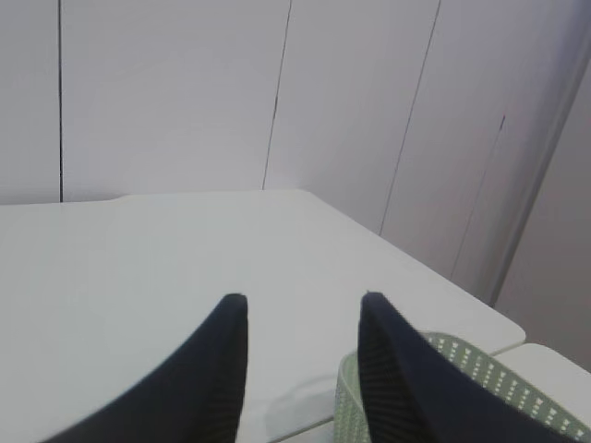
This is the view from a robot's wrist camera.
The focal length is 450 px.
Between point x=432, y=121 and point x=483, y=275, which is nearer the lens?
point x=432, y=121

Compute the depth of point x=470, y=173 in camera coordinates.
roughly 128.0 centimetres

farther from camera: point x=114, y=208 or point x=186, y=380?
point x=114, y=208

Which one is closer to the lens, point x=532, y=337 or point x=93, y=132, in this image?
point x=93, y=132

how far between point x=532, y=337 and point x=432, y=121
roughly 84.2 centimetres

